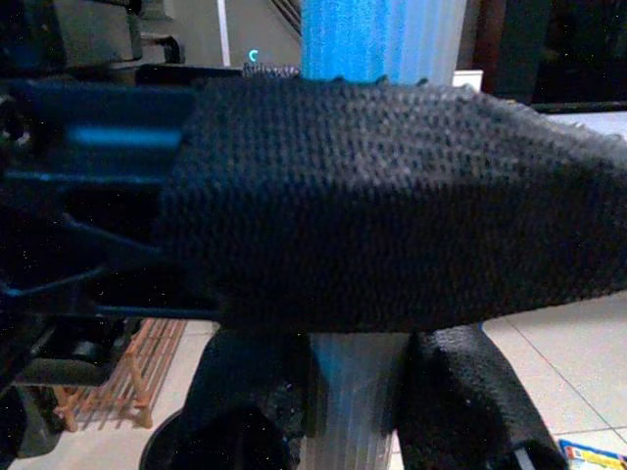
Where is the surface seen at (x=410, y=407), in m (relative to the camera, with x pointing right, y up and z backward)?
(0.017, -0.030, -0.068)

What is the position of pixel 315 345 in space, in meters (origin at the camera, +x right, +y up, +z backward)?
(0.001, -0.019, -0.065)

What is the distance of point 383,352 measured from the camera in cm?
6.5

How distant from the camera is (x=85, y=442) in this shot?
0.963 m

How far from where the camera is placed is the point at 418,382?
0.066 metres

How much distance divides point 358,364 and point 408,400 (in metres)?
0.012

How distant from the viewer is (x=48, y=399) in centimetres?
93.5

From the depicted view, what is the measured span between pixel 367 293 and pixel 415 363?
22 mm

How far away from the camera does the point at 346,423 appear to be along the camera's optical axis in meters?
0.074

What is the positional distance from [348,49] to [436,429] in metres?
0.057

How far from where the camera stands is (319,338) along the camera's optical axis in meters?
0.064

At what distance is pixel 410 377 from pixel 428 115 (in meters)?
0.044

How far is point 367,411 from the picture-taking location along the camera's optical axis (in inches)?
2.84

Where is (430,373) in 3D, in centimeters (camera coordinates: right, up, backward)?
(1.9, -2.3, -6.3)

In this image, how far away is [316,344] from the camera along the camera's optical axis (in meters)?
0.065

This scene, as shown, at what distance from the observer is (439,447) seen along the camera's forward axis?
0.190 ft
